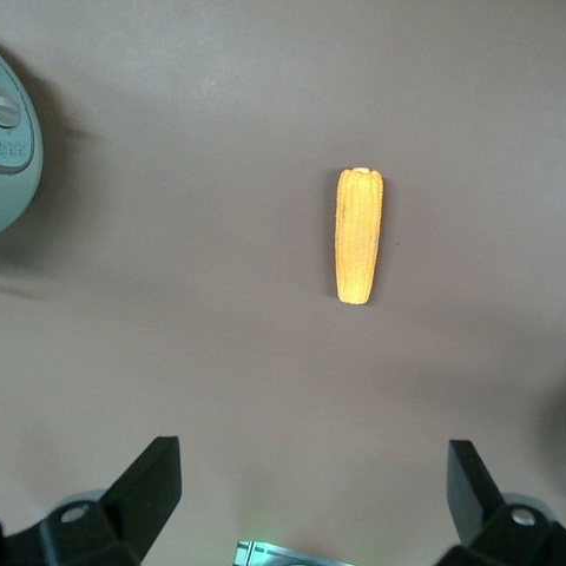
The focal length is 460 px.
Held up as a printed transparency and seen from its printed side, which side of the corn would the round knob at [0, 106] be on, right or left?
Options: left | right
Answer: left
If you guide a person sharing the camera's view toward the round knob by clock directions, with 12 straight ahead, is it closer to 9 o'clock or 3 o'clock?
Options: 9 o'clock | 3 o'clock
Answer: 9 o'clock
